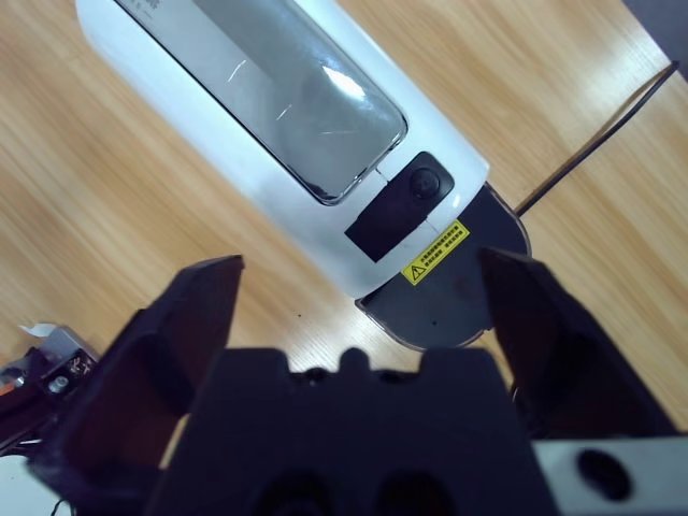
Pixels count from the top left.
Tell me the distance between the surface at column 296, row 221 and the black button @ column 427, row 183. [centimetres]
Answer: 6 centimetres
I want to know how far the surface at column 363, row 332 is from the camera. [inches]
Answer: 14 inches
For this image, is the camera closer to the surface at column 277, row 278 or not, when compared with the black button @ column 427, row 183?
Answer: No
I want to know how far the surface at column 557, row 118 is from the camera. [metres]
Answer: 0.34 metres
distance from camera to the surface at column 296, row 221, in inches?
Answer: 6 inches
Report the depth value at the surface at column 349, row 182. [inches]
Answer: 5 inches
